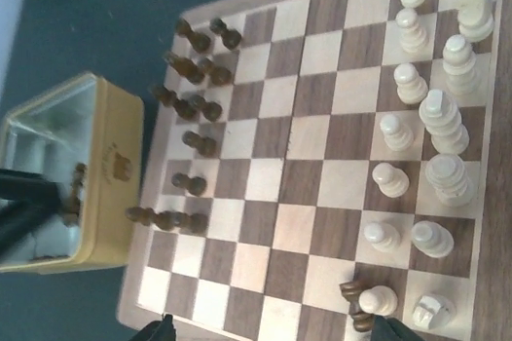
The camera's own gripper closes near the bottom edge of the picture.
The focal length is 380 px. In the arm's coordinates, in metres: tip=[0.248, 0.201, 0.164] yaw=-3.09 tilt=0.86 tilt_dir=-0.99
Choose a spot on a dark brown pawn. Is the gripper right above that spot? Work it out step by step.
Dark brown pawn: pixel (201, 42)
Where the gripper would land: (397, 321)
Error right in the image ≈ -0.138 m
Error up in the image ≈ 0.224 m
Image right, in the arm's axes = (cos(yaw), sin(yaw)) = (cos(-3.09), sin(-3.09)) = (-0.999, -0.052)
Image up, in the arm's axes = (-sin(yaw), cos(yaw)) = (0.052, -0.999)
Move = error right * image right + error up * image up = -0.138 * (-0.999, -0.052) + 0.224 * (0.052, -0.999) = (0.150, -0.217) m
Goal = tip + move = (0.248, 0.201) + (0.150, -0.217) = (0.398, -0.016) m
Distance to move = sqrt(0.150^2 + (-0.217)^2) = 0.264 m
Lined up (within 0.02 m)? 0.264 >= 0.02, so no
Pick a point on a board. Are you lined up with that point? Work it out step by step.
Board: pixel (250, 290)
Where the gripper would land: (397, 321)
Error right in the image ≈ -0.095 m
Error up in the image ≈ 0.020 m
Image right, in the arm's axes = (cos(yaw), sin(yaw)) = (cos(-3.09), sin(-3.09)) = (-0.999, -0.052)
Image up, in the arm's axes = (-sin(yaw), cos(yaw)) = (0.052, -0.999)
Move = error right * image right + error up * image up = -0.095 * (-0.999, -0.052) + 0.020 * (0.052, -0.999) = (0.096, -0.015) m
Goal = tip + move = (0.248, 0.201) + (0.096, -0.015) = (0.344, 0.186) m
Distance to move = sqrt(0.096^2 + (-0.015)^2) = 0.097 m
Lined up (within 0.02 m)? 0.097 >= 0.02, so no
